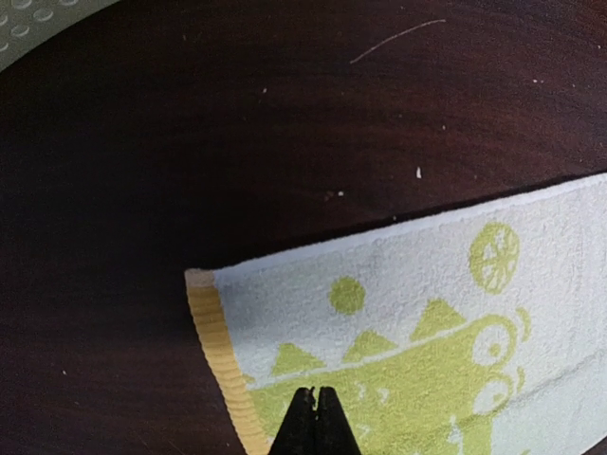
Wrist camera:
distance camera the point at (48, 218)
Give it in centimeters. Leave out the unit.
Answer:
11.7
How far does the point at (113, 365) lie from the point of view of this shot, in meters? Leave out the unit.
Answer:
0.130
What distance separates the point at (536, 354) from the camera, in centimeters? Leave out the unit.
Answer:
14.6
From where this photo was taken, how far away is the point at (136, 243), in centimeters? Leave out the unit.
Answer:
12.2
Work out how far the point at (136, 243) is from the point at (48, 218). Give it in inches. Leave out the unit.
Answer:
2.1
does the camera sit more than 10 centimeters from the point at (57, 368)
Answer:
yep
